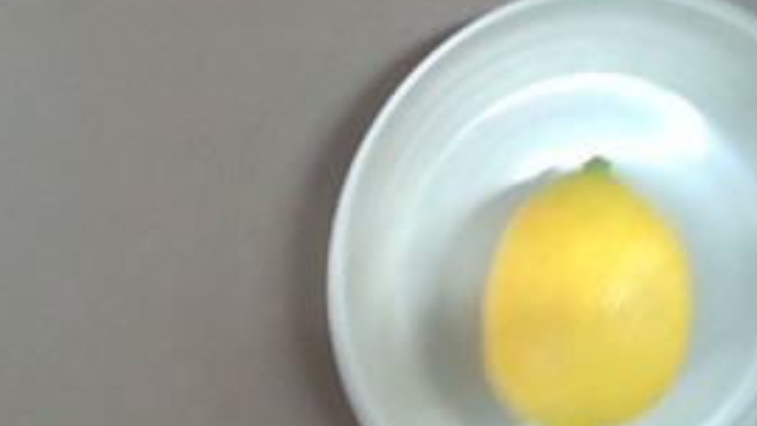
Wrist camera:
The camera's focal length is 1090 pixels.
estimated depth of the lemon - 326 mm.
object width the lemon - 75 mm.
